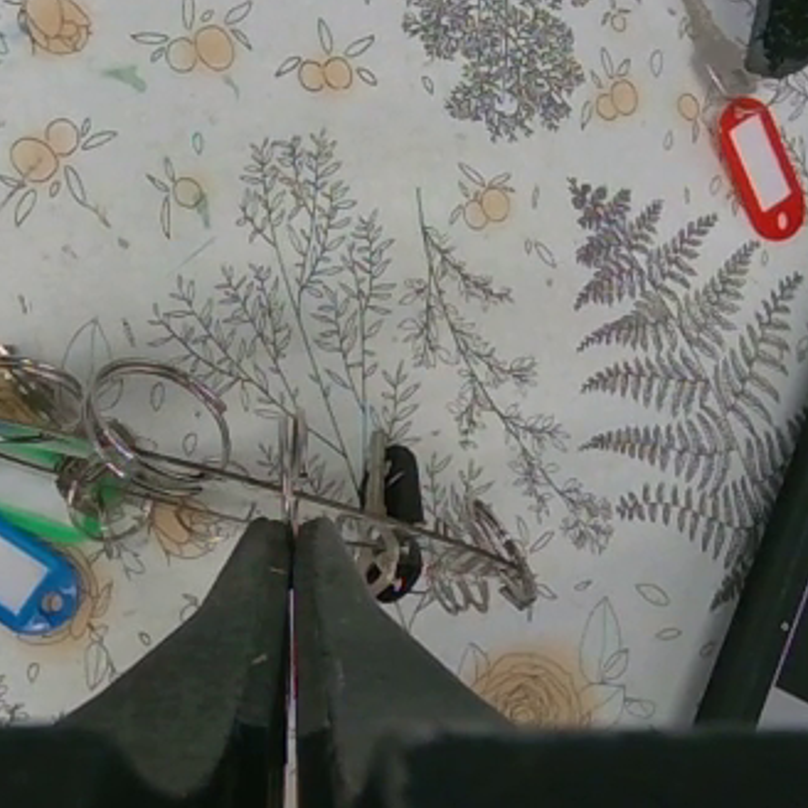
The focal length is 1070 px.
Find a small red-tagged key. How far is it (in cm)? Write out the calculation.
Position in the image: (755, 153)
Edge pixels: (732, 102), (790, 238)
Size in the image = √((790 − 732)² + (238 − 102)²) = 148 px
True size ≈ 4.9 cm
Distance = focal length × true size / size in the image = 1070 × 4.9 / 148 = 35.4 cm
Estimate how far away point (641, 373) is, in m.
0.333
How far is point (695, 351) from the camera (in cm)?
33.9
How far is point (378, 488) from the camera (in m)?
0.303
